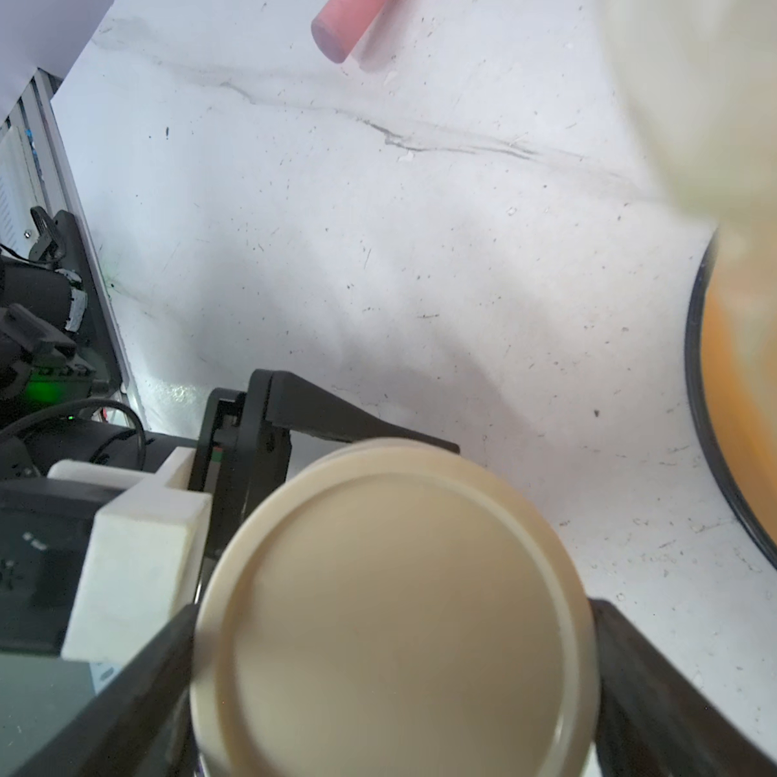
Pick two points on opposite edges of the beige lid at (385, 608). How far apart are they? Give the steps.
Real size ≈ 7.4 cm
Edge pixels: (201, 608), (588, 608)
Size in pixels = 588 - 201 = 387 px
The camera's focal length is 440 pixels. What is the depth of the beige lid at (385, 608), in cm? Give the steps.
Distance = focal length × real size / size in pixels = 440 × 7.4 / 387 = 8.4 cm
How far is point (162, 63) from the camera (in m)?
0.387
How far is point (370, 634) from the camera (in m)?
0.085
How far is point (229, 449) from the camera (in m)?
0.167
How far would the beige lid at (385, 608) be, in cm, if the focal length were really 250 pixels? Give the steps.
Distance = focal length × real size / size in pixels = 250 × 7.4 / 387 = 4.8 cm
